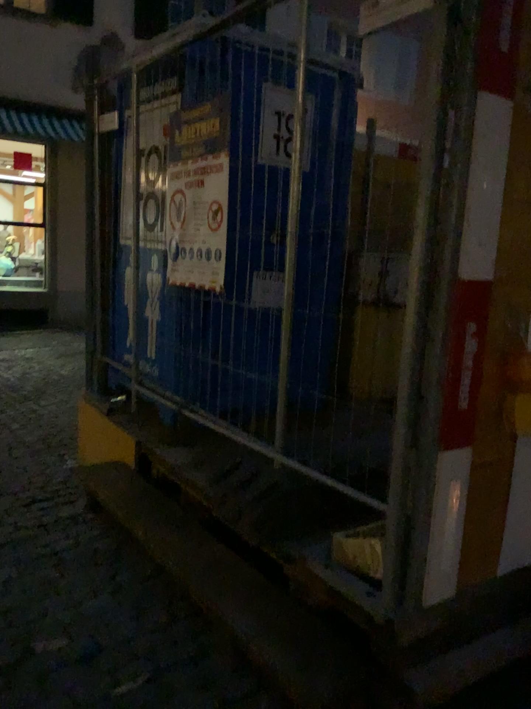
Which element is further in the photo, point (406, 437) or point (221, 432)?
point (221, 432)

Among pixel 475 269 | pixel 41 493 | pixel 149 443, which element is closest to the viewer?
pixel 475 269

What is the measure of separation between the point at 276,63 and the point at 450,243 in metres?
2.04

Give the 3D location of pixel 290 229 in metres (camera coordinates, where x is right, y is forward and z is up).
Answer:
(0.10, 2.31, 0.46)

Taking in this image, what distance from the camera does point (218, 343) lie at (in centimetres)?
311

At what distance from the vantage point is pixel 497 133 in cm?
164

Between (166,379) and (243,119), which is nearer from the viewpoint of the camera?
(243,119)

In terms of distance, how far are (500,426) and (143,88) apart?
291 centimetres

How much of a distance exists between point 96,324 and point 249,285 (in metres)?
2.14

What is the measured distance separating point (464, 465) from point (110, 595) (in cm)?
162

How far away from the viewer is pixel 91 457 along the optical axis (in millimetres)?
3816

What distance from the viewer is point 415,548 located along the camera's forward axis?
180 centimetres

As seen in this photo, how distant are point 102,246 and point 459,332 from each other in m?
3.09

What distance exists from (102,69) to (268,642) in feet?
11.6

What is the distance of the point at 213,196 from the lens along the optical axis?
272 cm

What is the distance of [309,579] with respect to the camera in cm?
223

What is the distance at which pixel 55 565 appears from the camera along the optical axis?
2797 millimetres

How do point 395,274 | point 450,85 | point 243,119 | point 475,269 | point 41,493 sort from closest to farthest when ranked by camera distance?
point 450,85, point 475,269, point 243,119, point 41,493, point 395,274

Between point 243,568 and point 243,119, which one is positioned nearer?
point 243,568

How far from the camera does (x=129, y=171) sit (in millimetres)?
3756

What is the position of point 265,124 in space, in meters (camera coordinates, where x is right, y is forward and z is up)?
(0.01, 3.20, 1.21)

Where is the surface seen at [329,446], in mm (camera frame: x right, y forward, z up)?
(333, 3014, -510)

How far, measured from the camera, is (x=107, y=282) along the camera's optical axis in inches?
166
